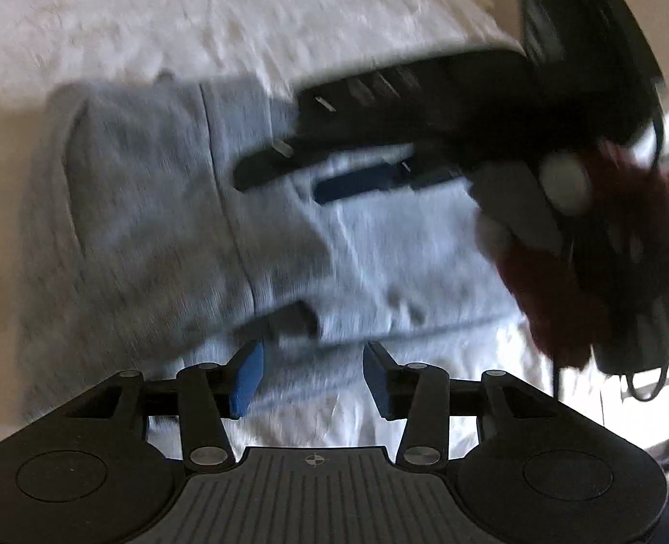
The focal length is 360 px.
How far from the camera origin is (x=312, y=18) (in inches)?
13.02

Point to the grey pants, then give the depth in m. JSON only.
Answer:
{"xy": [163, 215], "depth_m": 0.162}

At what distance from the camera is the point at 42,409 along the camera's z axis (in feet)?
0.38

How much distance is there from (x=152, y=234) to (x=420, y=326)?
0.16 metres

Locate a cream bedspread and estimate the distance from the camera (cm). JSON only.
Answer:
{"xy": [172, 16], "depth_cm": 23.4}

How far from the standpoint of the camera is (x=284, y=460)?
61mm

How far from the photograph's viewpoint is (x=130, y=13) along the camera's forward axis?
21.6cm

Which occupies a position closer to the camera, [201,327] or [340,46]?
[201,327]

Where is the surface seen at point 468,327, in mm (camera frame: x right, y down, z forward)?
(95, 39, 244)

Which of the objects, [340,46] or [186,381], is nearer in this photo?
[186,381]

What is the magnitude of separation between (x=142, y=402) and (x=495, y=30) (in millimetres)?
1090

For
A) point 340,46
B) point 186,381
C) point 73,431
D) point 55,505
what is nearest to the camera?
point 55,505

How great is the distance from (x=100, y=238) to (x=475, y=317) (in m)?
0.24

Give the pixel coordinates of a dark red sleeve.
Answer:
(555,293)

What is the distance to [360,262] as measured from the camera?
21.7 centimetres

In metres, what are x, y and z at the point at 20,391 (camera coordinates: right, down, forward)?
(-0.143, 0.055, 0.112)

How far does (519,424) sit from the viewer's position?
6.7 centimetres

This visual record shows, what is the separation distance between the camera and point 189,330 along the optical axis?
0.16m

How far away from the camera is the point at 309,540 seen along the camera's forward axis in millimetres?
43

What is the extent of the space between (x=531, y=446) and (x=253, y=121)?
216 millimetres
